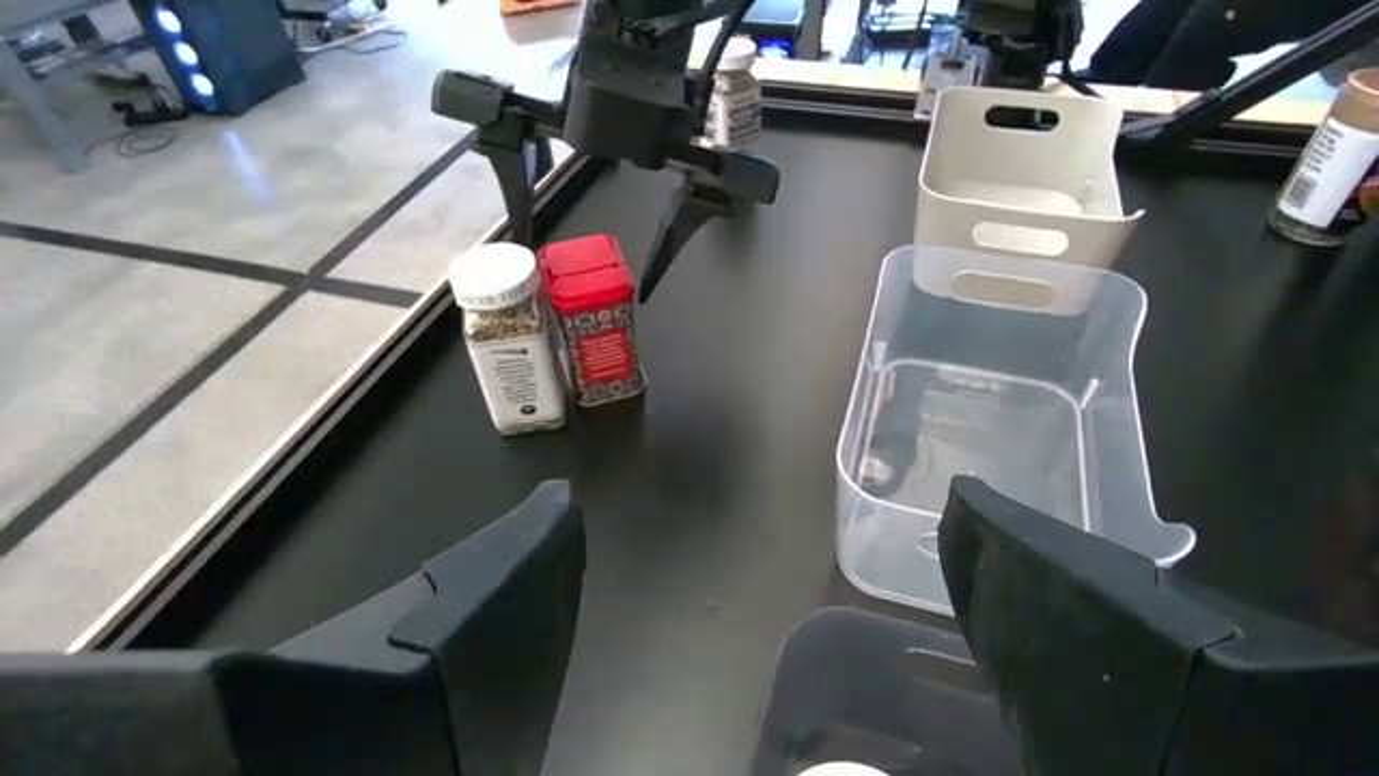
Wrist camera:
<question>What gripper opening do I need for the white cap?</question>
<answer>about 45 millimetres</answer>
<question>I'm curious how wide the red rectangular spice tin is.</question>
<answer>about 43 millimetres</answer>
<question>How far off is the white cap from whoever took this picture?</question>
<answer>about 368 millimetres</answer>
